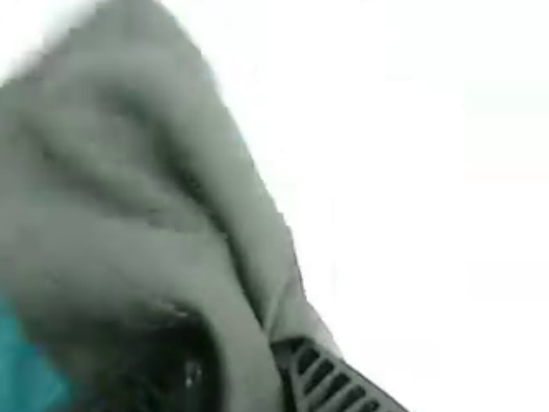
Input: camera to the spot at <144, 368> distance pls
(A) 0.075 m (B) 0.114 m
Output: (B)
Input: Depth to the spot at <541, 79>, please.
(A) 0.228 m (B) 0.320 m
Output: (A)
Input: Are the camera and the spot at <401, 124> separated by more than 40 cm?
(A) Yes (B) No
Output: (B)
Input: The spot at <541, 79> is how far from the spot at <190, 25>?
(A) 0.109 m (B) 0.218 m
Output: (A)
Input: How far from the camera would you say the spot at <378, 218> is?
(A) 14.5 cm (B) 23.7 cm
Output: (B)
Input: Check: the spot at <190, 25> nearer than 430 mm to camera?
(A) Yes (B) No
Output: (A)
